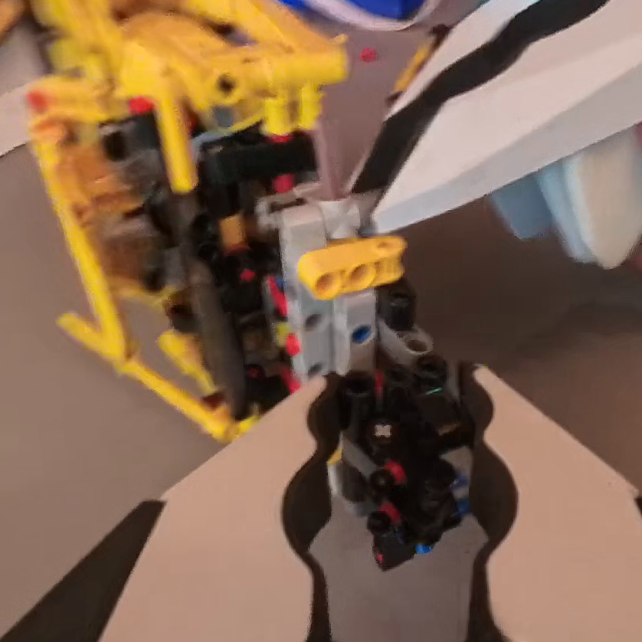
Determine whether pixel (49,159) is positioned farther from the camera than pixel (49,355). (yes/no)
No.
Depth of pixel (203,244) from the viewer?
16.2 cm.
Which of the two, pixel (431,126) or pixel (198,345), is further from the camera?
Pixel (198,345).
